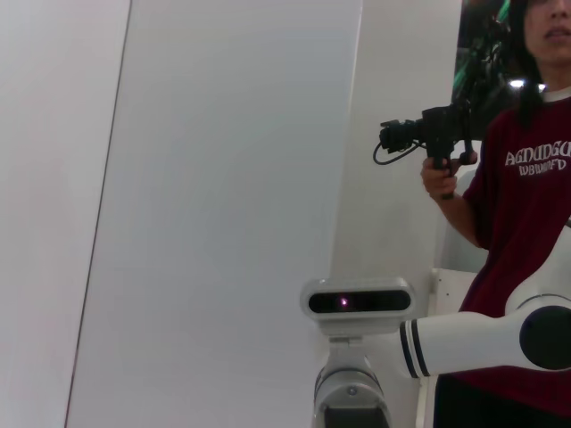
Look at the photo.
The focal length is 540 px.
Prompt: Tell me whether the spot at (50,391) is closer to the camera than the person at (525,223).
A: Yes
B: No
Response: A

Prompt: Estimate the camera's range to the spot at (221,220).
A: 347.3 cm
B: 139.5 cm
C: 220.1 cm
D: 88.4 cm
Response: D

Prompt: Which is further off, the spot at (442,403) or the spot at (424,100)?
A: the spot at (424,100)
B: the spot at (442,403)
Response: A

